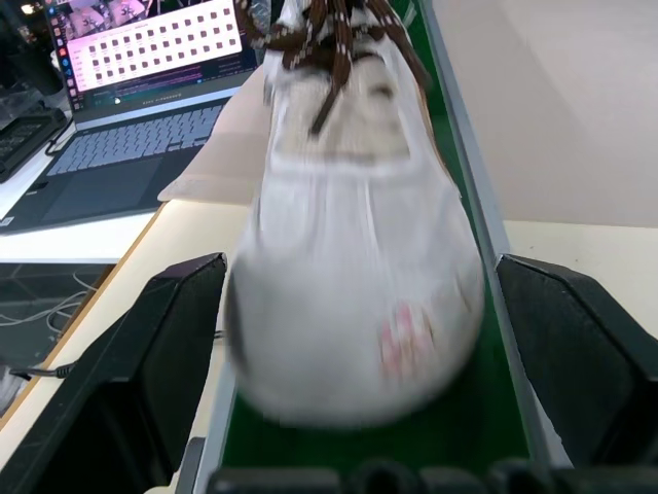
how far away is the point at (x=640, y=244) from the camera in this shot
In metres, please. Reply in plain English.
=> The z-distance from the camera to the point at (x=640, y=244) is 0.187 metres.
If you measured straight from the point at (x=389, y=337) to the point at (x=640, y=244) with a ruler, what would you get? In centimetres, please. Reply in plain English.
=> The point at (x=389, y=337) and the point at (x=640, y=244) sit about 16.9 centimetres from each other.
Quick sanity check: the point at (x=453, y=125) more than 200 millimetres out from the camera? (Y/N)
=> N
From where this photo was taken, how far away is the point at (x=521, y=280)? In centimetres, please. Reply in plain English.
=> The point at (x=521, y=280) has a depth from the camera of 9.3 centimetres.
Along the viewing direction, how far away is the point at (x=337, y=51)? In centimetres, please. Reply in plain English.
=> Looking through the camera, the point at (x=337, y=51) is about 12.1 centimetres away.
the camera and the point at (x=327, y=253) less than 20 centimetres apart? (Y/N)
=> Y
